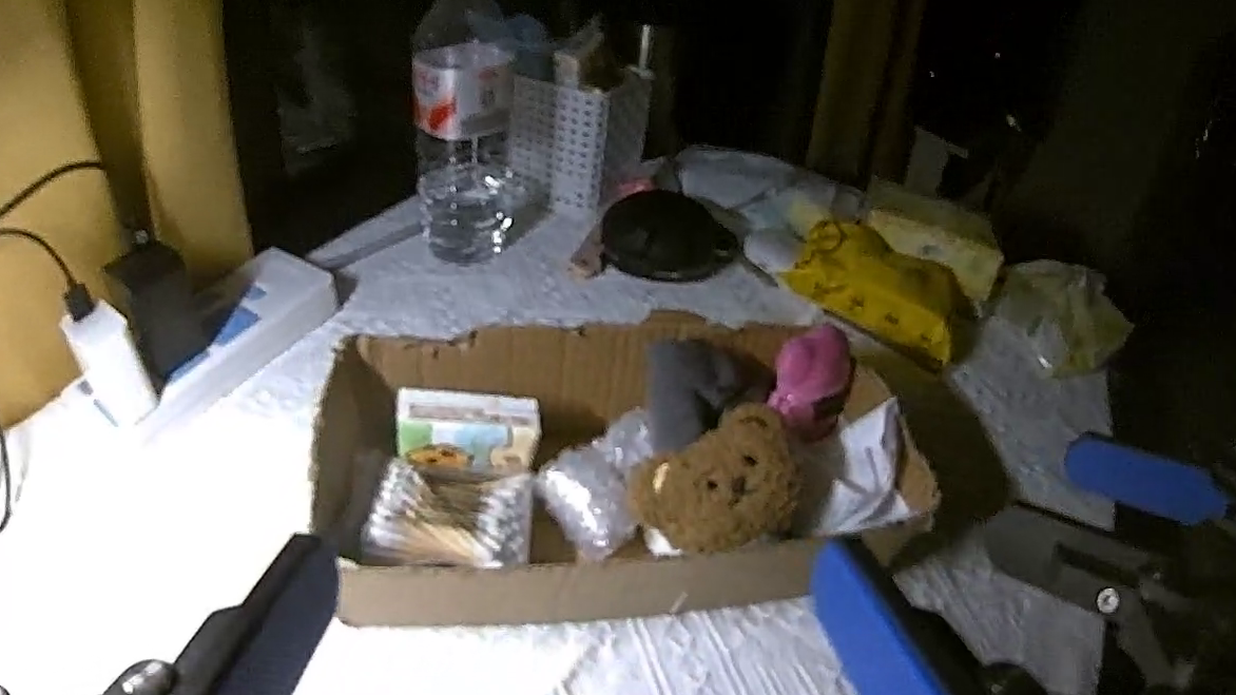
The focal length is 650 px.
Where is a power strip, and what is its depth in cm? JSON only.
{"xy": [228, 333], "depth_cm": 35.6}
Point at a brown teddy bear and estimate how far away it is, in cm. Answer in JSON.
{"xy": [718, 481], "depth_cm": 25.0}
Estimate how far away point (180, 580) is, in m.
0.258
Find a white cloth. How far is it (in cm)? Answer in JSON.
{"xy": [866, 470], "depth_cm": 27.7}
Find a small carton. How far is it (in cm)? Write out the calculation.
Location: (467, 433)
Edges: (395, 426), (539, 437)
Apparent span = √((539 − 395)² + (437 − 426)²) = 144 px
Actual span ≈ 6.6 cm
Distance from the camera = focal length × actual span / apparent span = 650 × 6.6 / 144 = 29.8 cm
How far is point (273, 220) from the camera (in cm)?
47.0
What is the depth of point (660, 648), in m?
0.266
